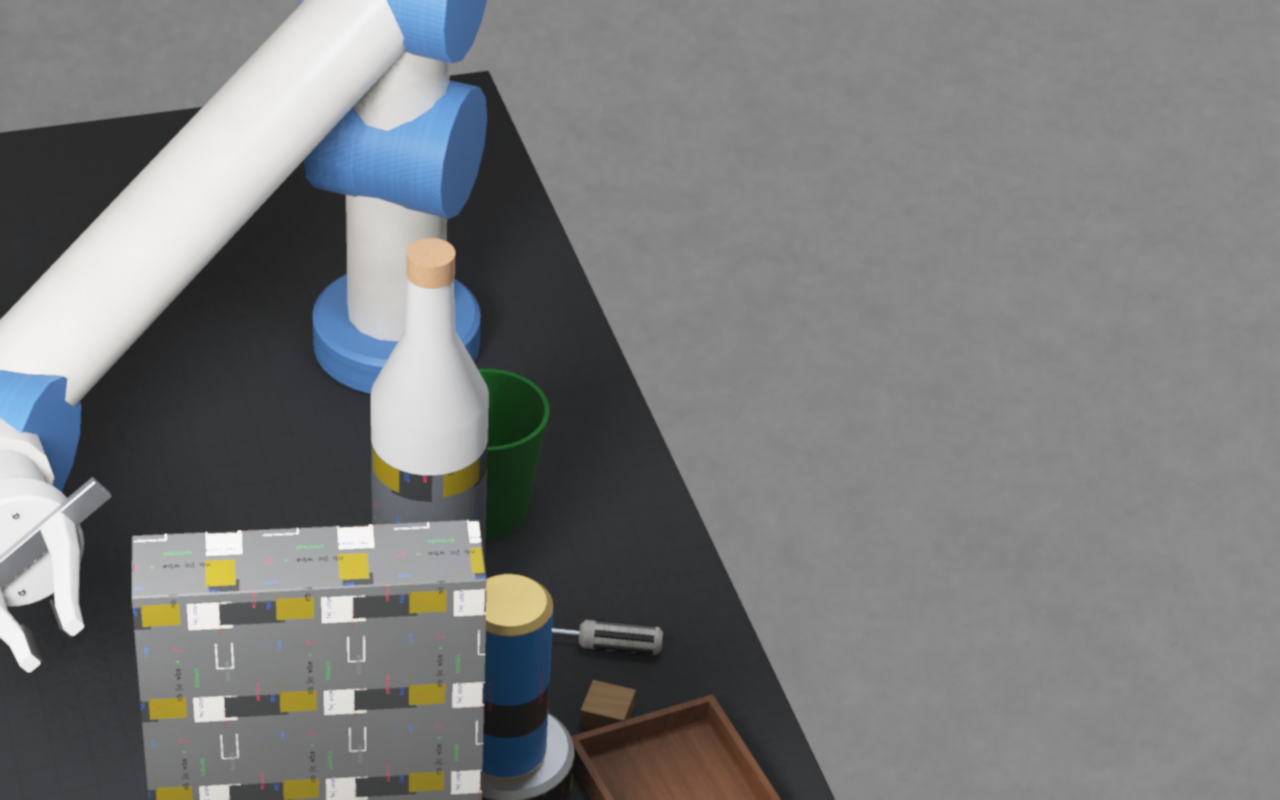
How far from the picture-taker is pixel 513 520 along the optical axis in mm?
2051

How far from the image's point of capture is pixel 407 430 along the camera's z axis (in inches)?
73.09

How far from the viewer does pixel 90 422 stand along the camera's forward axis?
2129mm

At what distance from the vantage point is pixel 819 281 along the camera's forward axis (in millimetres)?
3607

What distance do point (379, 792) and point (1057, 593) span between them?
1.61 meters

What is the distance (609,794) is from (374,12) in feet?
1.80

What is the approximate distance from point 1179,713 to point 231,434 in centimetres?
131.4

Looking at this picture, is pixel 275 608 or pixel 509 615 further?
pixel 509 615

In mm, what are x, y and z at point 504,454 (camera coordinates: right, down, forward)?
(-93, 37, 1990)

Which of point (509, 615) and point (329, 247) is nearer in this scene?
point (509, 615)

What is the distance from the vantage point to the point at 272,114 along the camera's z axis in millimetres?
1929

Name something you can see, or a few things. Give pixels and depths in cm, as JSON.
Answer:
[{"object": "screwdriver", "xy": [618, 637], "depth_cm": 196.1}, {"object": "block", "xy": [606, 705], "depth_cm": 191.5}]

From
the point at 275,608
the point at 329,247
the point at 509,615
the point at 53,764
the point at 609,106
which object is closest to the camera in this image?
the point at 275,608

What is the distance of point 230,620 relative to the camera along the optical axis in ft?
5.28

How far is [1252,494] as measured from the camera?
131.55 inches

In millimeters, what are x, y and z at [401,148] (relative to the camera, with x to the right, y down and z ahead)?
(-167, -176, 2041)

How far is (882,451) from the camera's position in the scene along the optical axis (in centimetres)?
336.6

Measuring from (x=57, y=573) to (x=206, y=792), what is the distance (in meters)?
0.16
